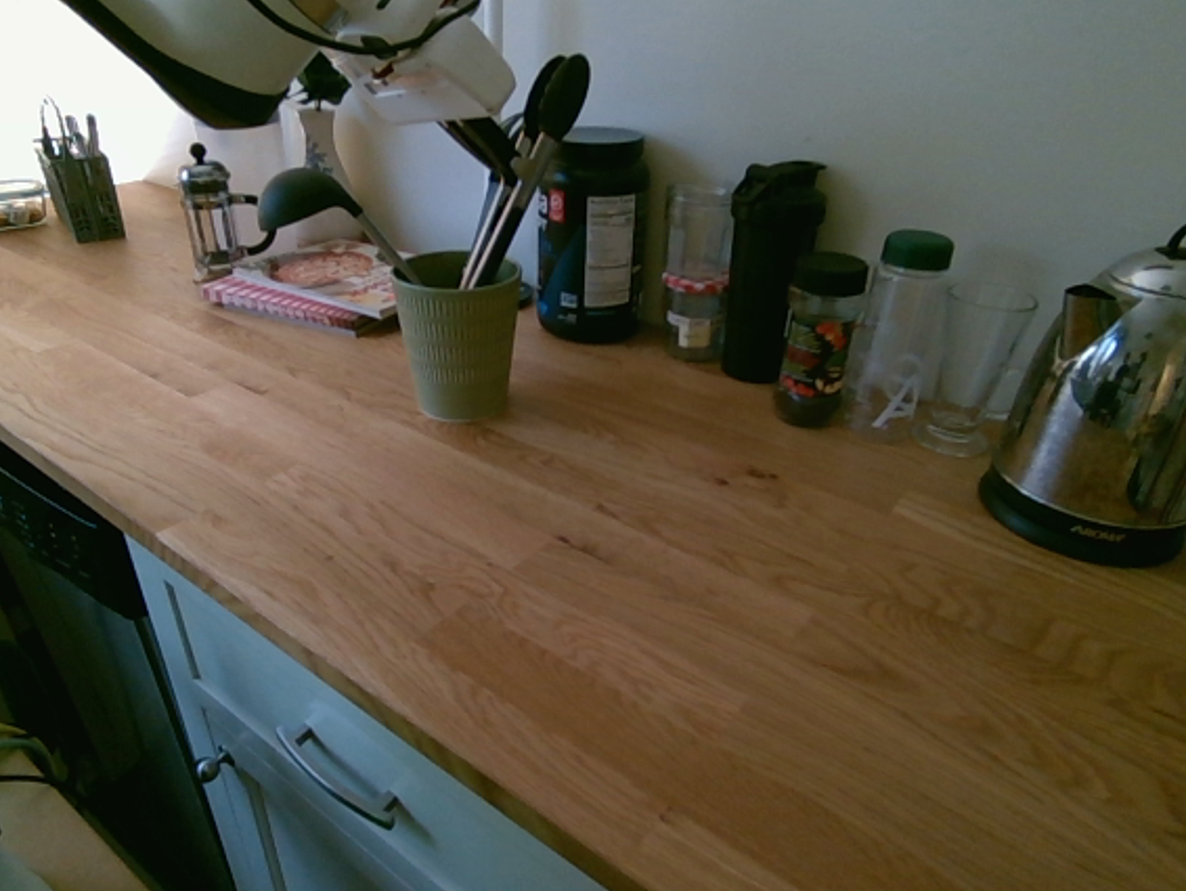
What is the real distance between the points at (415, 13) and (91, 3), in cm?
22.4
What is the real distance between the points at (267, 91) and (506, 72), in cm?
18.5
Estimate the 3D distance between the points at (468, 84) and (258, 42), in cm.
15.9
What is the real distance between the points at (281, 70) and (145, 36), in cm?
8.7
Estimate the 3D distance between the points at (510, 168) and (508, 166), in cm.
0.3
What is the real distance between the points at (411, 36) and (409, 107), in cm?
12.9
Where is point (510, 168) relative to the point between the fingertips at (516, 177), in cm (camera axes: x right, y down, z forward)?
-0.5, -0.2, -1.7
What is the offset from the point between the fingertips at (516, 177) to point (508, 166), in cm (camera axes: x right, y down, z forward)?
-0.7, -0.3, -2.0
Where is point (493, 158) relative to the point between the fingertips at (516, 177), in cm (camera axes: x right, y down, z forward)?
-2.0, -0.5, -3.4
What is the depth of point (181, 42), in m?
0.522
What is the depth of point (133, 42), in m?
0.504
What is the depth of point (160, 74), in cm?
53.0
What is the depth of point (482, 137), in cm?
73.7
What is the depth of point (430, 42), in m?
0.616
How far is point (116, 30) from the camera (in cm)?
49.2
